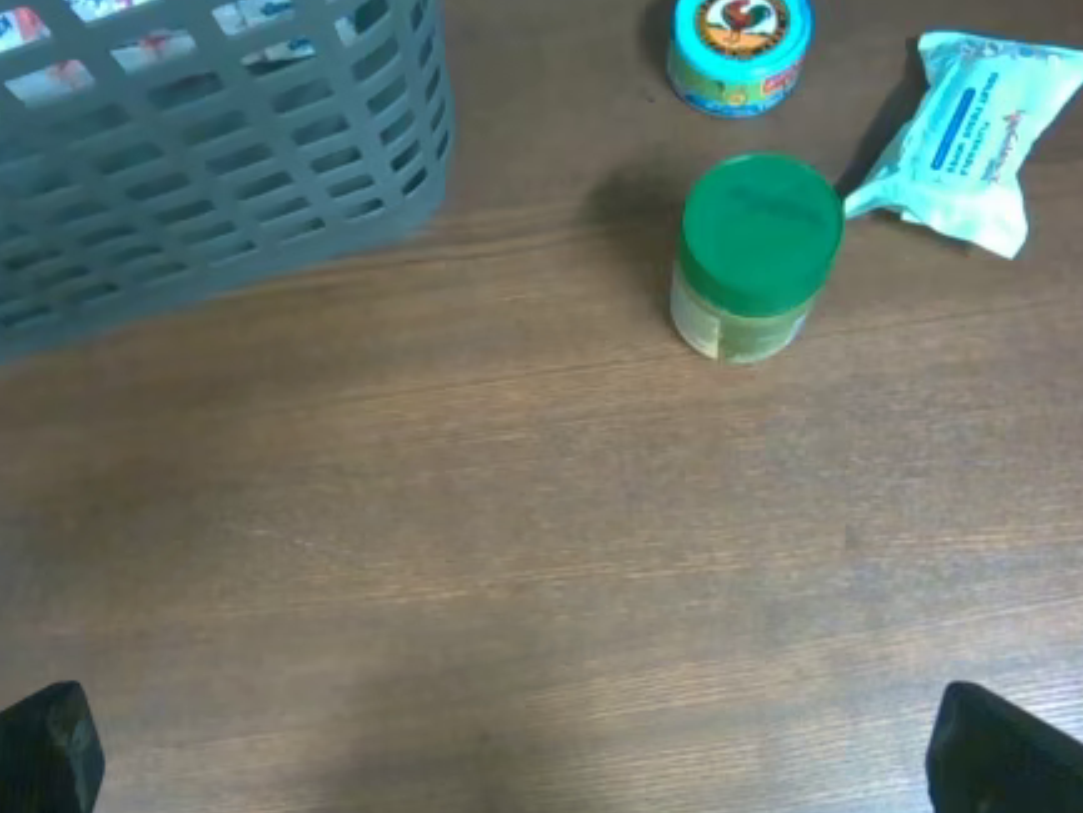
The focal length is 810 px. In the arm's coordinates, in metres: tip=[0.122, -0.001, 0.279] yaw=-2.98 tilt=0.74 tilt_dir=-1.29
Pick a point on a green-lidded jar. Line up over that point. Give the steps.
Green-lidded jar: at (761, 226)
Going straight down, the gripper lands at: (588, 692)
Offset right in the image ~ 0.078 m
Offset up in the image ~ 0.186 m
Image right, in the arm's axes = (cos(yaw), sin(yaw)) = (cos(-2.98), sin(-2.98)) = (-0.987, -0.161)
Image up, in the arm's axes = (-sin(yaw), cos(yaw)) = (0.161, -0.987)
Move = offset right * image right + offset up * image up = 0.078 * (-0.987, -0.161) + 0.186 * (0.161, -0.987) = (-0.047, -0.196) m
Target = tip + move = (0.122, -0.001) + (-0.047, -0.196) = (0.075, -0.197) m
Distance to move = sqrt((-0.047)**2 + (-0.196)**2) = 0.202 m
Already lined up (within 0.02 m)? 0.202 >= 0.02, so no
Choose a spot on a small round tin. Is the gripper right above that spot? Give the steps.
Small round tin: at (744, 21)
Going straight down, the gripper lands at: (588, 692)
Offset right in the image ~ 0.091 m
Offset up in the image ~ 0.339 m
Image right, in the arm's axes = (cos(yaw), sin(yaw)) = (cos(-2.98), sin(-2.98)) = (-0.987, -0.161)
Image up, in the arm's axes = (-sin(yaw), cos(yaw)) = (0.161, -0.987)
Move = offset right * image right + offset up * image up = 0.091 * (-0.987, -0.161) + 0.339 * (0.161, -0.987) = (-0.035, -0.349) m
Target = tip + move = (0.122, -0.001) + (-0.035, -0.349) = (0.087, -0.350) m
Distance to move = sqrt((-0.035)**2 + (-0.349)**2) = 0.351 m
Lined up (within 0.02 m)? 0.351 >= 0.02, so no
